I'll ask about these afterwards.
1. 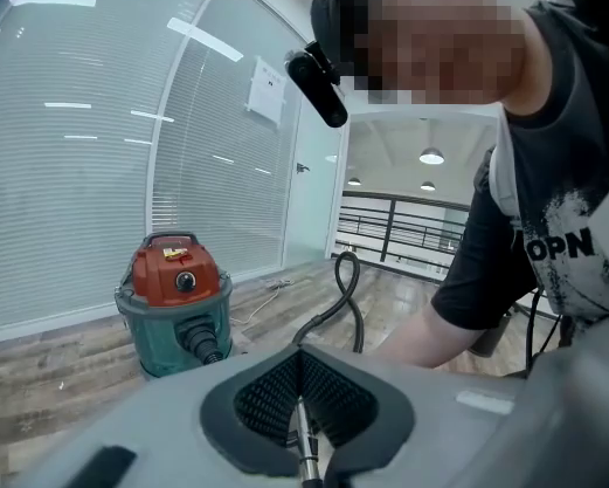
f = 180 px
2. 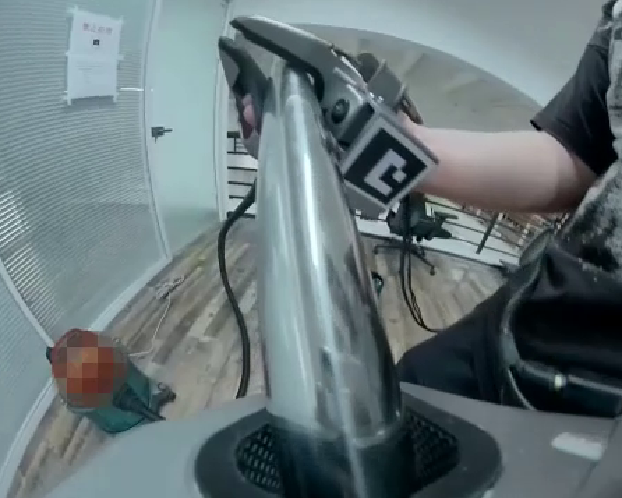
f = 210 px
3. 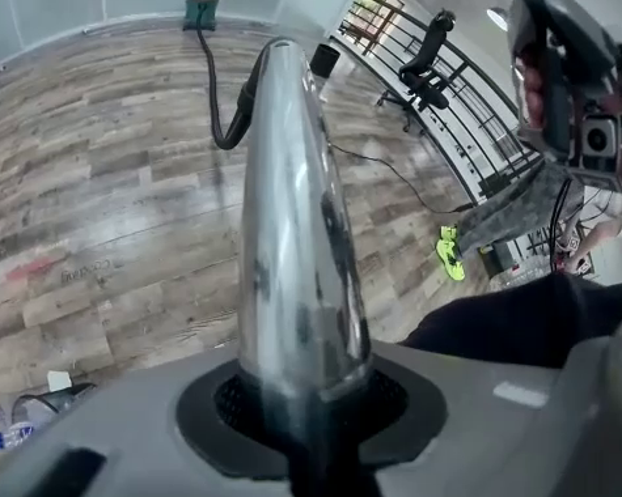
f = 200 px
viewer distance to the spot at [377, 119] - 5.1 ft
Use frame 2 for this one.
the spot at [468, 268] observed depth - 7.2 ft
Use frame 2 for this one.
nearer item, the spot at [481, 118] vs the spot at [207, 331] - the spot at [207, 331]
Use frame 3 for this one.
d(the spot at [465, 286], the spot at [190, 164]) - 6.1 ft
